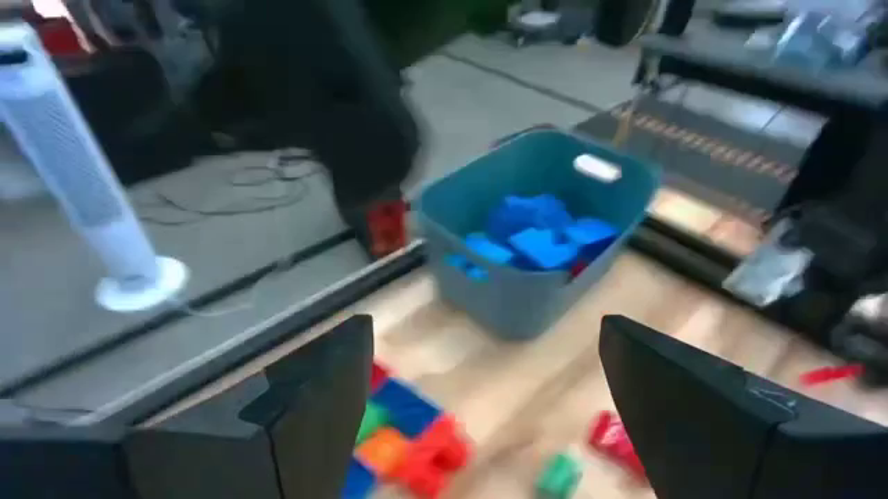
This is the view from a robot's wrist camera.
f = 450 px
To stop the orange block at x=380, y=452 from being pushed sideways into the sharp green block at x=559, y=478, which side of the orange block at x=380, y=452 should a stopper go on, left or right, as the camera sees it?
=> Right
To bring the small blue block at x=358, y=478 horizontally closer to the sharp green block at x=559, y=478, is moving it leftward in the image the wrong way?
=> Yes
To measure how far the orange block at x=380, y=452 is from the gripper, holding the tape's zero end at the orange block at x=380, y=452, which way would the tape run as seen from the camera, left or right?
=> Right
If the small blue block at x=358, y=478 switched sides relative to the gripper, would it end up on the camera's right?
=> Yes
